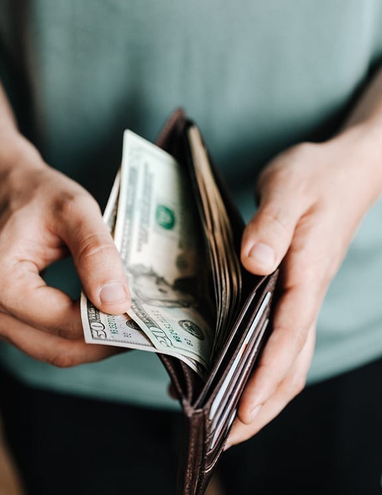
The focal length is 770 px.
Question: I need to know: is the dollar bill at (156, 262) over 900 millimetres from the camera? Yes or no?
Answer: no

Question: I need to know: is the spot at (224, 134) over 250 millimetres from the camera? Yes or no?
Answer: yes

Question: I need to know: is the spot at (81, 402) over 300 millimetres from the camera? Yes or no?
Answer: yes

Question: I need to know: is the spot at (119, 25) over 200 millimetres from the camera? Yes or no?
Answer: yes

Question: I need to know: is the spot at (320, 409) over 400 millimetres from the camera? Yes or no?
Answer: yes

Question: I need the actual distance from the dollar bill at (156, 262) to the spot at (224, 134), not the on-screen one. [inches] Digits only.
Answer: 4.0

